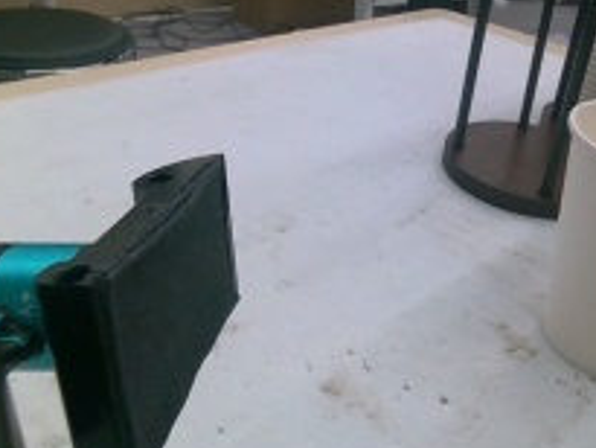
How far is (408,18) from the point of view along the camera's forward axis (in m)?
0.658

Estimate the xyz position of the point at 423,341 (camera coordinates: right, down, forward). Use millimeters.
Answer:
(49, 46, 243)

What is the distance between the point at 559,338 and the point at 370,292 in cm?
8.0

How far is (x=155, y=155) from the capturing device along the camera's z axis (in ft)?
1.188

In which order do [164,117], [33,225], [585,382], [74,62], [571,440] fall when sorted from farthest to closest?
[74,62] > [164,117] > [33,225] > [585,382] > [571,440]

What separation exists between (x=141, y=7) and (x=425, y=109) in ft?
8.580

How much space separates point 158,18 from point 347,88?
100.42 inches

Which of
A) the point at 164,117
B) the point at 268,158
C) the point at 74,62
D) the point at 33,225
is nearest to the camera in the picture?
the point at 33,225

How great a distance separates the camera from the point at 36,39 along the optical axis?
1.157 metres

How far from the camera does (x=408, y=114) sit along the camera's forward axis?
1.428 ft

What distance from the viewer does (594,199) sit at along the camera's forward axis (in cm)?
20.1

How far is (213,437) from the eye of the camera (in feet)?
0.678

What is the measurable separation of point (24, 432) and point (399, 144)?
260mm

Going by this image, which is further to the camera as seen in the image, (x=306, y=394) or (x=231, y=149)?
(x=231, y=149)

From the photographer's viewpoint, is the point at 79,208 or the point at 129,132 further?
the point at 129,132

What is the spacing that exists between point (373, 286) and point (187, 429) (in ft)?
0.320

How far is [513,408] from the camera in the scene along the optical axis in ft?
0.709

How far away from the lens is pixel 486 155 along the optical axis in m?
0.361

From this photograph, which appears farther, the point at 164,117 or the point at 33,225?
the point at 164,117

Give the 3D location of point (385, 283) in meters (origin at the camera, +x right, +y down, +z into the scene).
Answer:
(0.038, 0.026, 0.274)

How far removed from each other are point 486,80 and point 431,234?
0.260 meters

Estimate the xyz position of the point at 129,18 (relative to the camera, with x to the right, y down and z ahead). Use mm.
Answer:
(-699, -870, 2785)

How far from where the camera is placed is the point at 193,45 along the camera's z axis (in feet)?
8.429
